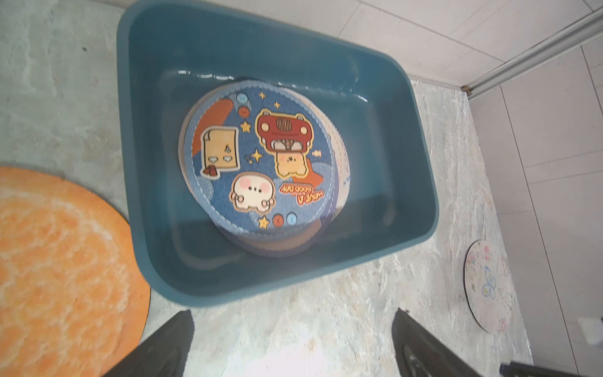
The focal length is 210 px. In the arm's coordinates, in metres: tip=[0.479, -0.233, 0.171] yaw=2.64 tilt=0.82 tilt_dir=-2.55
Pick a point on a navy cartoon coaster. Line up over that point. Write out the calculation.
Navy cartoon coaster: at (264, 186)
Going straight down, the gripper lands at: (250, 285)
Offset right in the picture ≈ 0.024 m
Offset up in the picture ≈ 0.091 m
Picture right, in the arm's axes = (cos(yaw), sin(yaw)) = (cos(2.64), sin(2.64)) = (-0.877, 0.481)
Picture up, in the arm's axes = (-sin(yaw), cos(yaw)) = (-0.481, -0.877)
Move = offset right × picture right + offset up × picture up = 0.024 × (-0.877, 0.481) + 0.091 × (-0.481, -0.877) = (-0.065, -0.068) m
New position = tip + move = (0.479, -0.233) + (-0.065, -0.068) = (0.414, -0.301) m
Length of the move = √((-0.065)² + (-0.068)²) = 0.094 m
Lined up before moving (within 0.02 m)? 0.094 ≥ 0.02, so no
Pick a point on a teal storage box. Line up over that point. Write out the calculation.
Teal storage box: at (191, 46)
Going straight down, the gripper lands at: (250, 285)
Offset right in the picture ≈ -0.064 m
Offset up in the picture ≈ 0.221 m
Picture right, in the arm's axes = (cos(yaw), sin(yaw)) = (cos(2.64), sin(2.64)) = (-0.877, 0.481)
Picture up, in the arm's axes = (-sin(yaw), cos(yaw)) = (-0.481, -0.877)
Move = offset right × picture right + offset up × picture up = -0.064 × (-0.877, 0.481) + 0.221 × (-0.481, -0.877) = (-0.050, -0.225) m
New position = tip + move = (0.479, -0.233) + (-0.050, -0.225) = (0.429, -0.458) m
Length of the move = √((-0.050)² + (-0.225)²) = 0.230 m
Lined up before moving (within 0.02 m)? 0.230 ≥ 0.02, so no
